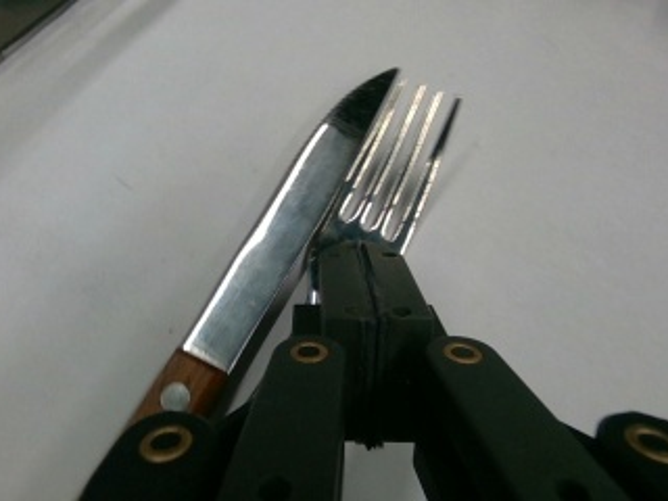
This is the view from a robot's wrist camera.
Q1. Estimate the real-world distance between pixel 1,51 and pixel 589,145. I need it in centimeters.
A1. About 19.2 cm apart.

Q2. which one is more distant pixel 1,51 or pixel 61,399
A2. Pixel 1,51 is the farther one.

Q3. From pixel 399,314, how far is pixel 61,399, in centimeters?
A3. They're about 8.1 cm apart.

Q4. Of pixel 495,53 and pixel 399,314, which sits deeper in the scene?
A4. Pixel 495,53 is more distant.

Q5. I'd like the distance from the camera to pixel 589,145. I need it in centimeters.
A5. Looks like 14.9 cm.

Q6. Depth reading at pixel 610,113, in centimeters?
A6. I'd estimate 15.6 cm.

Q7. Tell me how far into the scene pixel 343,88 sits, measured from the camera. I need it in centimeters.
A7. Maybe 15.0 cm.

